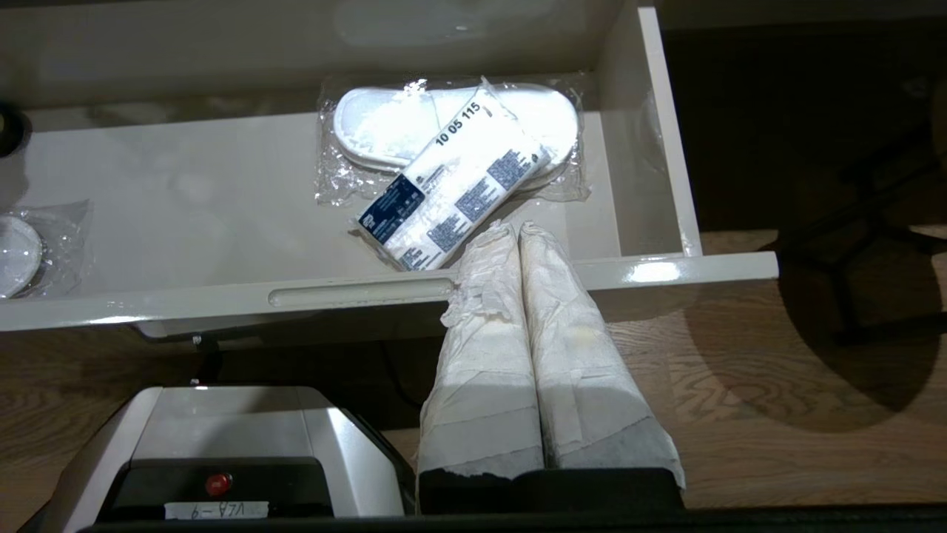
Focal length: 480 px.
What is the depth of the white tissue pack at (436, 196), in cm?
49.5
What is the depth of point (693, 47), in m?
1.05
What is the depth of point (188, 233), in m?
0.54
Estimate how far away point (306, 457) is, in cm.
61.7
